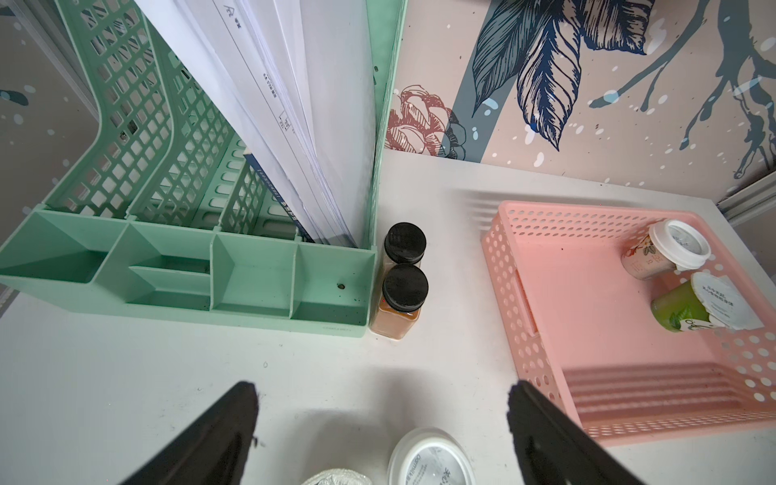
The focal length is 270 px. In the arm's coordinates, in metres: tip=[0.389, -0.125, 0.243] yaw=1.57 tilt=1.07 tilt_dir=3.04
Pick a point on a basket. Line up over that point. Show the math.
Basket: at (642, 382)
Going straight down, the gripper lands at: (346, 419)
Offset right in the image ≈ 0.377 m
Offset up in the image ≈ 0.035 m
Image right, in the arm's axes = (cos(yaw), sin(yaw)) = (cos(1.57), sin(1.57)) = (0.001, 1.000)
Image up, in the arm's axes = (-sin(yaw), cos(yaw)) = (-1.000, 0.001)
Move = offset right × image right + offset up × image up = 0.377 × (0.001, 1.000) + 0.035 × (-1.000, 0.001) = (-0.035, 0.377) m
Goal = tip + move = (0.389, -0.125) + (-0.035, 0.377) = (0.354, 0.252) m
Length of the move = √((-0.035)² + 0.377²) = 0.379 m
Lined up already (within 0.02 m)? 0.379 ≥ 0.02, so no
